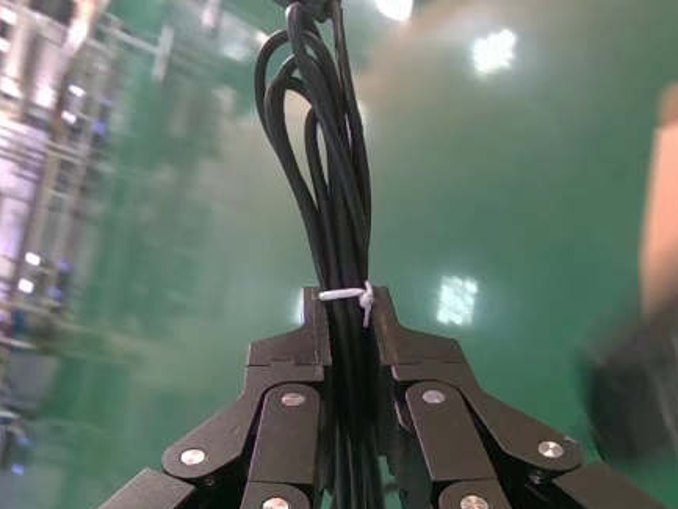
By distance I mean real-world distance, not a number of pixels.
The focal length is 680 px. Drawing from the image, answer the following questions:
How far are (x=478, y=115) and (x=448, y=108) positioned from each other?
7.7 centimetres

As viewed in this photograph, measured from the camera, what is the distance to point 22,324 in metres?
4.37

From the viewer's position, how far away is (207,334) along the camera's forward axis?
1.83m

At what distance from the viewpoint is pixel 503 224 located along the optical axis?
85.6 cm

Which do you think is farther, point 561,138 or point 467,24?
point 467,24

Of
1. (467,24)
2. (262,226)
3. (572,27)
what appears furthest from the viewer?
(262,226)

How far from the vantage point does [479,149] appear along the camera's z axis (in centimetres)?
93.5

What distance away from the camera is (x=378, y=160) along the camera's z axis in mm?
1150

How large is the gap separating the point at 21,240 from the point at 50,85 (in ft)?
3.87

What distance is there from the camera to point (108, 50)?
4368 mm

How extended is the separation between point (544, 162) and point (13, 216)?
456.4cm

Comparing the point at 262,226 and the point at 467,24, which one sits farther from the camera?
the point at 262,226

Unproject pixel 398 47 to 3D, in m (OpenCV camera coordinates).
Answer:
(0.100, -0.354, 1.200)

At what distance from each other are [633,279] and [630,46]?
0.27 m

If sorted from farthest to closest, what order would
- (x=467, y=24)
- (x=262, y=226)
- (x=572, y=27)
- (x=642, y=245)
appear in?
(x=262, y=226), (x=467, y=24), (x=572, y=27), (x=642, y=245)

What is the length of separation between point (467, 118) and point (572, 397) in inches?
17.31

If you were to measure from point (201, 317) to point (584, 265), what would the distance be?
1.36 metres

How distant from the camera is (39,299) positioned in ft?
14.30

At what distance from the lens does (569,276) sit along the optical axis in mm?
746

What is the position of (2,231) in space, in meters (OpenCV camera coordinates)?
(-2.334, -0.165, 4.601)

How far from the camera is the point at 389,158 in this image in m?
1.13

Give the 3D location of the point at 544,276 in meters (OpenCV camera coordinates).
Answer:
(0.229, 0.025, 0.777)
